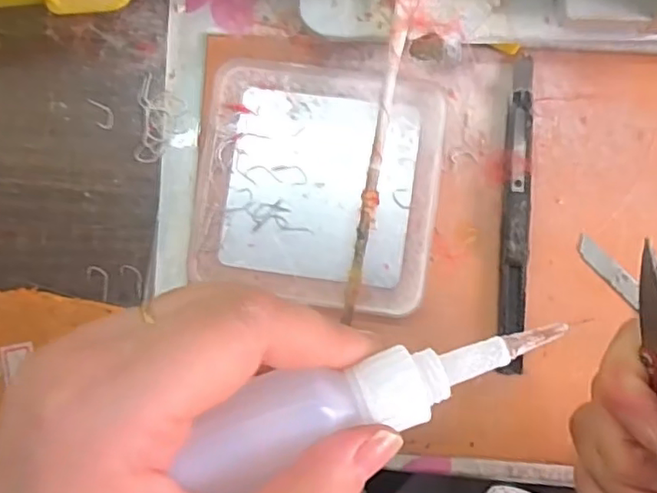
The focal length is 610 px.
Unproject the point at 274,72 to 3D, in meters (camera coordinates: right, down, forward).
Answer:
(-0.025, -0.081, 0.283)

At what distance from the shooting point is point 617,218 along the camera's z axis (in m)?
0.275

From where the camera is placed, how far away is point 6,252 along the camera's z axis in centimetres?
28.5

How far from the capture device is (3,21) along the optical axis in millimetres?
300

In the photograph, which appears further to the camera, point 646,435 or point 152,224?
point 152,224

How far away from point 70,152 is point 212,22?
0.093 meters

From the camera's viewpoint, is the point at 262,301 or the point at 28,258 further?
the point at 28,258

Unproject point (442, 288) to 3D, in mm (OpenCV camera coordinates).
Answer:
(52, 19, 274)

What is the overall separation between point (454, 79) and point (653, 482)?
7.18 inches

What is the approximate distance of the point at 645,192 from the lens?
273 millimetres

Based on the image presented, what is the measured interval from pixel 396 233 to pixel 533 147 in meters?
0.074

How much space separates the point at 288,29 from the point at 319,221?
0.093 m

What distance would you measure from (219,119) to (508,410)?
0.612 ft

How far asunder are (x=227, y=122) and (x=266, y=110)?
0.062ft

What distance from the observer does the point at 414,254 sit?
27.4cm

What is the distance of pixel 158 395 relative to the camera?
12.9cm

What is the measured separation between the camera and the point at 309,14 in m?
0.267

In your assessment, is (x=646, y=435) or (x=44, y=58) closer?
(x=646, y=435)

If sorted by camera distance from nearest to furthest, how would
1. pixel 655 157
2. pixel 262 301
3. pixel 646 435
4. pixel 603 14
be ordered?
pixel 262 301
pixel 646 435
pixel 603 14
pixel 655 157

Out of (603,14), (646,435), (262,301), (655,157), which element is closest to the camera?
(262,301)

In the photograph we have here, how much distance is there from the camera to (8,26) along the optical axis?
29.9 cm

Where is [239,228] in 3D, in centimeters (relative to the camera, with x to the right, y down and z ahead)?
(-4.1, -0.8, 27.9)

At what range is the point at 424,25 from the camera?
25.8cm
